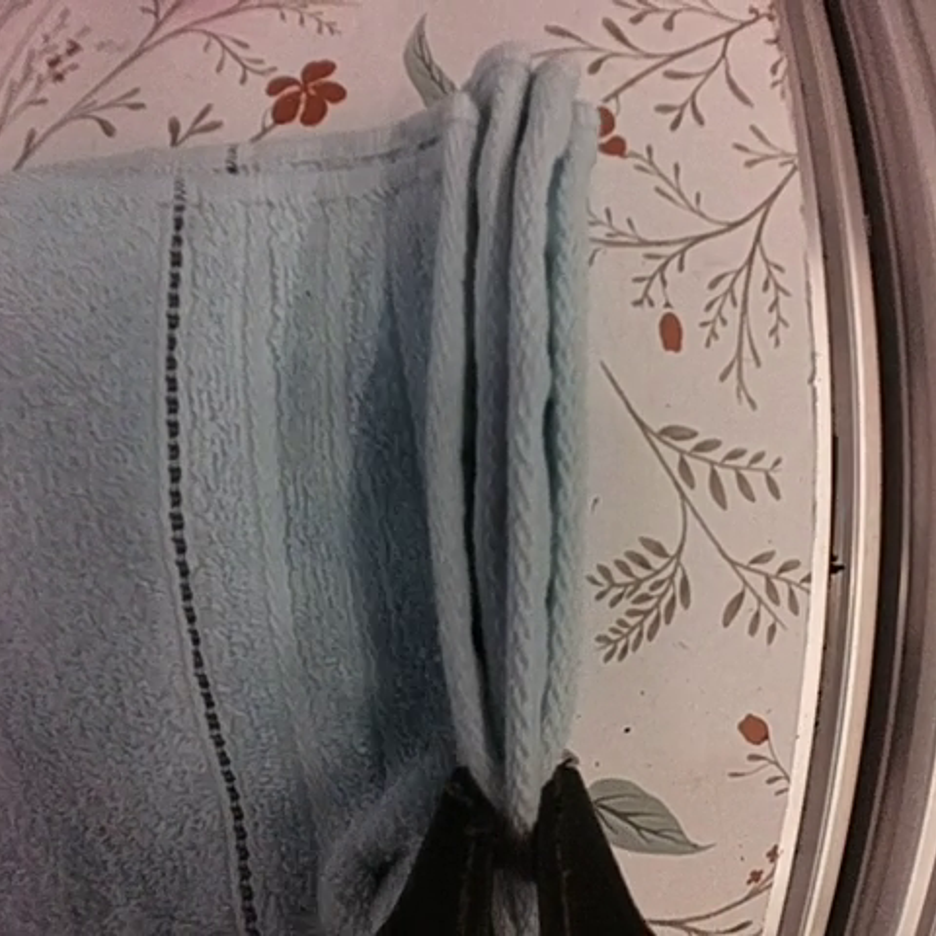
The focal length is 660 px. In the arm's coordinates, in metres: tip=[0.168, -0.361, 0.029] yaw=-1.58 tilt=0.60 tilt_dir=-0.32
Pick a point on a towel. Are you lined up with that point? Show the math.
Towel: at (238, 404)
Where the gripper would land if it went straight down: (515, 794)
Gap right in the picture ≈ -0.045 m
Gap up in the picture ≈ 0.062 m
Picture right, in the arm's axes = (cos(yaw), sin(yaw)) = (cos(-1.58), sin(-1.58)) = (-0.009, -1.000)
Picture up, in the arm's axes = (-sin(yaw), cos(yaw)) = (1.000, -0.009)
Move = gap right * picture right + gap up * picture up = -0.045 * (-0.009, -1.000) + 0.062 * (1.000, -0.009) = (0.062, 0.044) m
Goal = tip + move = (0.168, -0.361) + (0.062, 0.044) = (0.230, -0.317) m
Length of the move = sqrt(0.062^2 + 0.044^2) = 0.076 m
Lined up (within 0.02 m)? 0.076 >= 0.02, so no
